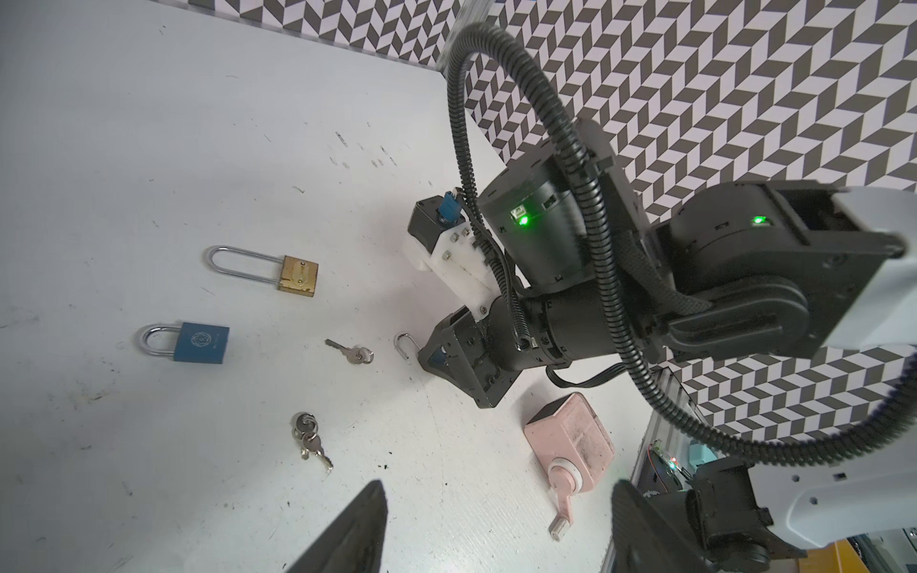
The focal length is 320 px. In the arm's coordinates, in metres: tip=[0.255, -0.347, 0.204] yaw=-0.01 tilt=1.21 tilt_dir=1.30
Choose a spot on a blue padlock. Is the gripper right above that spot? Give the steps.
Blue padlock: pixel (202, 339)
Spot straight below the gripper: (335, 548)
Error right in the image ≈ -0.116 m
Error up in the image ≈ 0.101 m
Image right, in the arm's axes = (cos(yaw), sin(yaw)) = (cos(-0.01), sin(-0.01)) = (1.000, -0.010)
Image up, in the arm's axes = (-sin(yaw), cos(yaw)) = (0.010, 1.000)
Move = error right * image right + error up * image up = -0.116 * (1.000, -0.010) + 0.101 * (0.010, 1.000) = (-0.115, 0.102) m
Target = tip + move = (0.255, -0.347) + (-0.115, 0.102) = (0.140, -0.245) m
Length of the move = sqrt((-0.115)^2 + 0.102^2) = 0.154 m
Lined up (within 0.02 m)? 0.154 >= 0.02, so no
